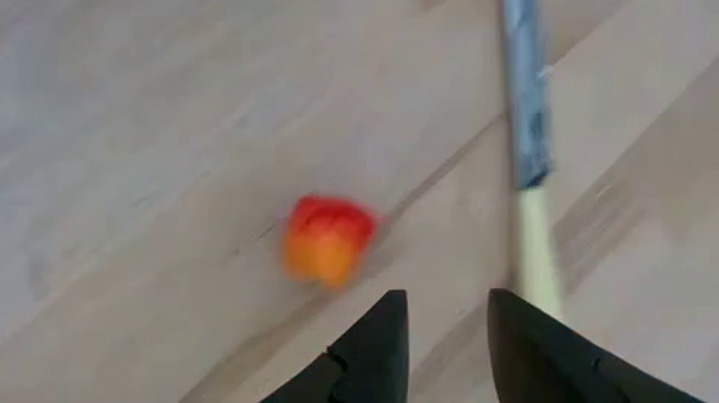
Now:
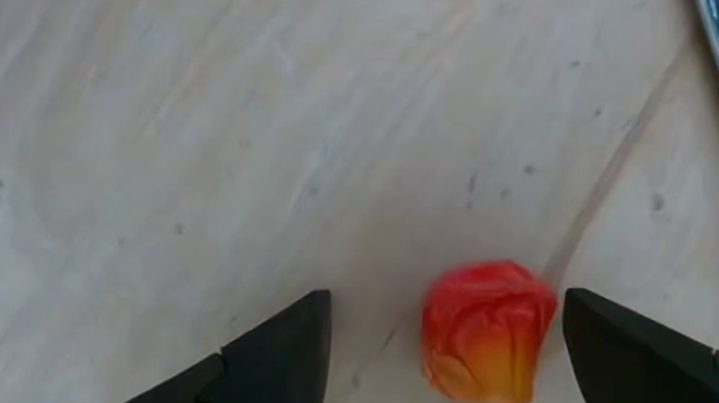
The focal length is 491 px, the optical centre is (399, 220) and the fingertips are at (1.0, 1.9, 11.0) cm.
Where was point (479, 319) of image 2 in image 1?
[322, 222]
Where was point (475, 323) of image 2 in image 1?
[319, 224]
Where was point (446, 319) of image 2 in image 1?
[304, 218]
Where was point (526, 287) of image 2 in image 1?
[359, 212]
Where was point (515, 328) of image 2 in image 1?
[346, 233]
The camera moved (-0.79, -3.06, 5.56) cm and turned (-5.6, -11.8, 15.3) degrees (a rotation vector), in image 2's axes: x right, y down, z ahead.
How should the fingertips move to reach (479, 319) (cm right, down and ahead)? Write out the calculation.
In image 1: (322, 222)
Lens distortion: small
Without the rotation = (322, 222) rotated by (5.6, 11.8, -15.3) degrees = (419, 181)
Shift in y = 181 - 319 = -138 px
Pixels from centre = 181 - 220 = -39 px
Depth = (focal length * move down - pixels from centre * move ahead) / shift = (491 * (-3.06) - (-39) * 5.56) / (-138) = (-1502.46 - (-216.84)) / (-138) = -1285.62 / (-138) = 9.3 cm
Right of the camera = (x - centre x) * depth / focal length = (479 - 399) * 9.3 / 491 = 1.5 cm
Down from the camera = (y - centre y) * depth / focal length = (319 - 220) * 9.3 / 491 = 1.9 cm
Offset = (right, down, depth) - fingertips = (1.5, 1.9, 9.3) - (1.0, 1.9, 11.0) = (0.5, 0.0, -1.7) cm
Is that point where the fingertips would close? yes
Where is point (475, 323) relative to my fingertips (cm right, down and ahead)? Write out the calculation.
In image 1: (319, 224)
Lens distortion: small
Without the rotation = (319, 224) rotated by (5.6, 11.8, -15.3) degrees = (417, 184)
Shift in y = 184 - 323 = -139 px
Pixels from centre = 184 - 220 = -36 px
Depth = (focal length * move down - pixels from centre * move ahead) / shift = (491 * (-3.06) - (-36) * 5.56) / (-139) = (-1502.46 - (-200.16)) / (-139) = -1302.3 / (-139) = 9.4 cm
Right of the camera = (x - centre x) * depth / focal length = (475 - 399) * 9.4 / 491 = 1.5 cm
Down from the camera = (y - centre y) * depth / focal length = (323 - 220) * 9.4 / 491 = 2.0 cm
Offset = (right, down, depth) - fingertips = (1.5, 2.0, 9.4) - (1.0, 1.9, 11.0) = (0.5, 0.1, -1.6) cm
Is that point where the fingertips would close? yes
